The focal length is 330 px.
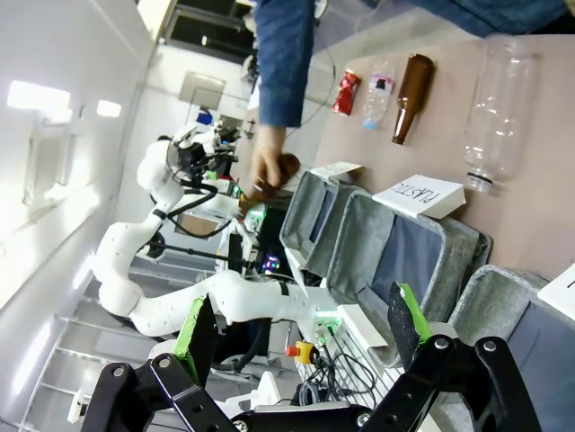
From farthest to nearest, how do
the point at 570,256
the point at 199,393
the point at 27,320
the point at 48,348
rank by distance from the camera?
the point at 48,348 → the point at 27,320 → the point at 570,256 → the point at 199,393

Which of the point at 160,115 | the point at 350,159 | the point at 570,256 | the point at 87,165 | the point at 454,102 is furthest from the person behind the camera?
the point at 160,115

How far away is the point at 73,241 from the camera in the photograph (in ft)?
11.238

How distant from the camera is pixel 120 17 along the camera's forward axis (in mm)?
3171

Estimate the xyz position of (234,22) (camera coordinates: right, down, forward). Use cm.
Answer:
(-91.7, -344.0, 490.1)

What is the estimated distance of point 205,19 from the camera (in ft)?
15.656

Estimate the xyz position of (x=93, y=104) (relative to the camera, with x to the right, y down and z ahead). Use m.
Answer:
(-2.310, -1.394, 3.253)

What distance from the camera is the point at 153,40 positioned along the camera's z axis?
182.44 inches

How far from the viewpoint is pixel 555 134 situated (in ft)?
1.041

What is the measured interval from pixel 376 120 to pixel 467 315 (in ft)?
1.786

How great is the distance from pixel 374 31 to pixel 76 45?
290.3 centimetres

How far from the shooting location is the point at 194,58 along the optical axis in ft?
16.390

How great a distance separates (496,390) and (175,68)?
5.912 m

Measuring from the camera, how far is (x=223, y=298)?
889 millimetres

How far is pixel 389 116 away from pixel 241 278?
589 mm

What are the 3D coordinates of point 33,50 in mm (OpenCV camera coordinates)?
(-2037, -1370, 1779)

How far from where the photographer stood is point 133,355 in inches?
127.03

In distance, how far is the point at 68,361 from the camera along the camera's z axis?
2733 mm

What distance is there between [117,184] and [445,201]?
17.331 ft

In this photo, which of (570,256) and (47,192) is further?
(47,192)

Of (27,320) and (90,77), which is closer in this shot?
(27,320)

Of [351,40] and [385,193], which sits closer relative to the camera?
[385,193]

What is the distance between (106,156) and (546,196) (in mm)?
4780
